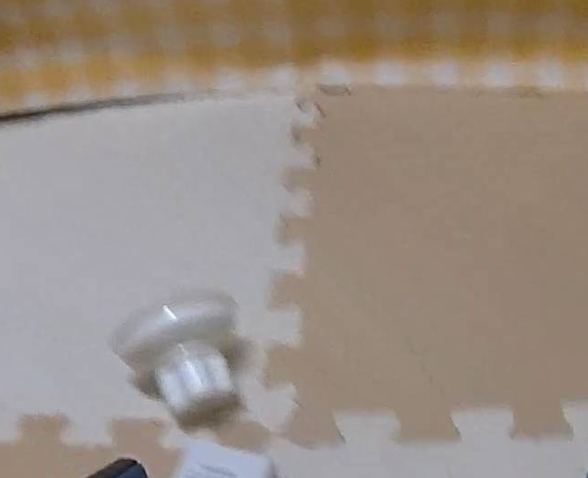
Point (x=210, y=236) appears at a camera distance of 0.37 metres.
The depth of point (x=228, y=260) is 0.36 metres.
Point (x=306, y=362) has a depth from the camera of 0.30 metres.
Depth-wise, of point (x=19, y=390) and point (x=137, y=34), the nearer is point (x=19, y=390).
